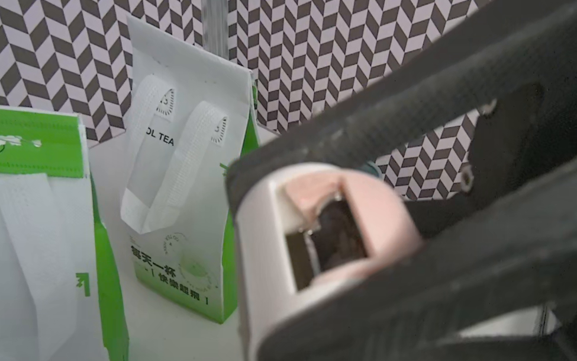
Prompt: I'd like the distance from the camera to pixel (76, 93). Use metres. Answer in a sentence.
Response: The distance from the camera to pixel (76, 93) is 0.638 metres.

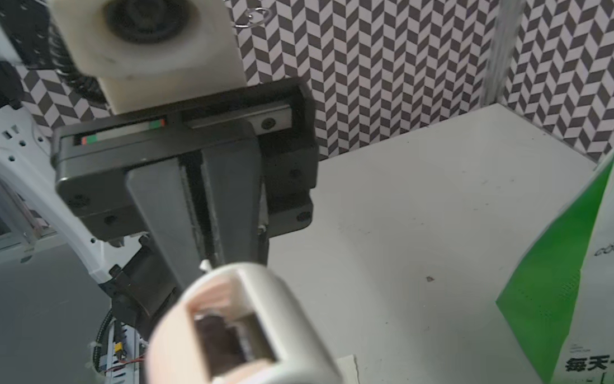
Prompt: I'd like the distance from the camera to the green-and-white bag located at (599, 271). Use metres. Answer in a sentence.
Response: The distance from the camera to the green-and-white bag located at (599, 271) is 0.366 metres.

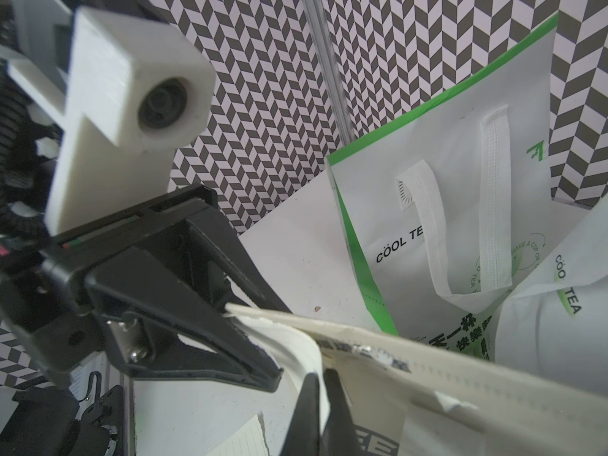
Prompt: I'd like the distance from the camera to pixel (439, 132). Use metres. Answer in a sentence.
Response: The distance from the camera to pixel (439, 132) is 0.185 metres.

